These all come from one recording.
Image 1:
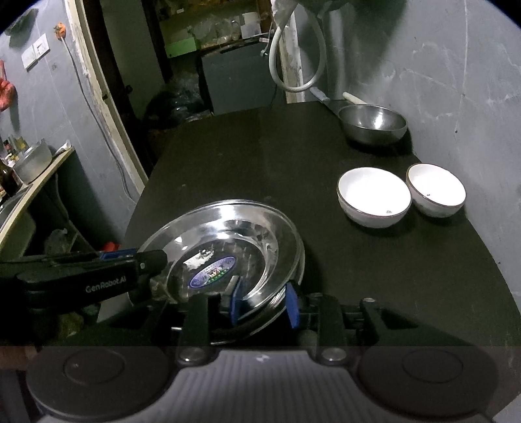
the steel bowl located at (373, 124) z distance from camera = 15.3 inches
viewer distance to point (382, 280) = 8.3 inches
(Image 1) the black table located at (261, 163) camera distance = 15.1 inches
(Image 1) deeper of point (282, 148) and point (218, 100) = point (218, 100)
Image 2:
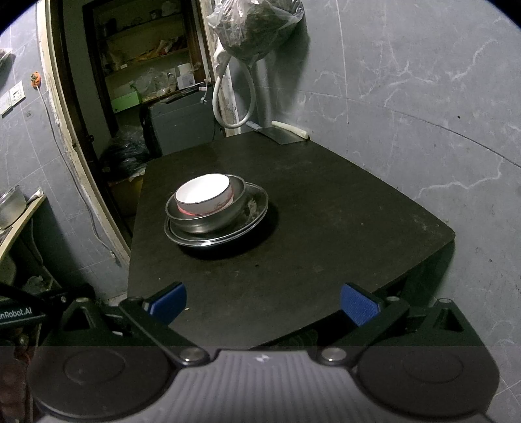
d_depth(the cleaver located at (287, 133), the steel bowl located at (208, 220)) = 16.4 inches
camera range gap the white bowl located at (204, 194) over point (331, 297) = 2.8 inches
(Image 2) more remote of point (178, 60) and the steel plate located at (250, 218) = point (178, 60)
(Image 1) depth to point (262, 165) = 14.8 inches
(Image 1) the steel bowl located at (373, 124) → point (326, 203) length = 8.7 inches
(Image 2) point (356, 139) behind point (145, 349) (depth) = 17.3 inches
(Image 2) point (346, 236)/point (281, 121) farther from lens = point (281, 121)
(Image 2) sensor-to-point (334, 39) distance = 15.6 inches
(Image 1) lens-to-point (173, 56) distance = 55.2 inches
